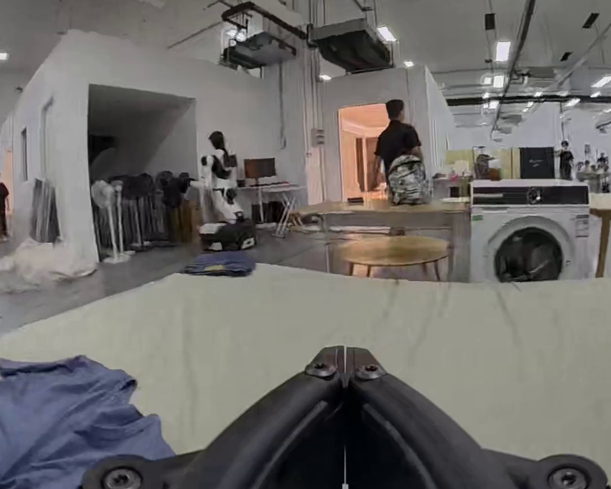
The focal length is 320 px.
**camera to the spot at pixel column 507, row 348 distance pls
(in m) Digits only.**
0.5

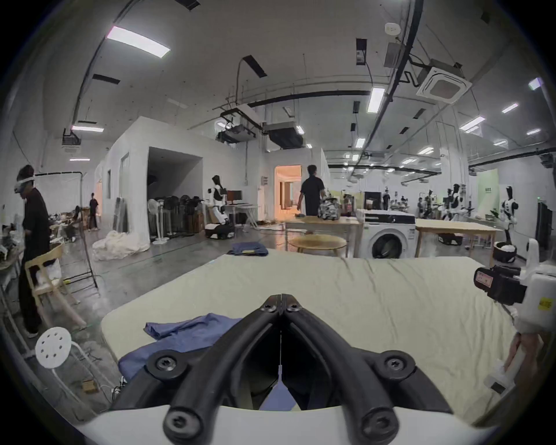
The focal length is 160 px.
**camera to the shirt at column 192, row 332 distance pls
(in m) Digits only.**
0.4

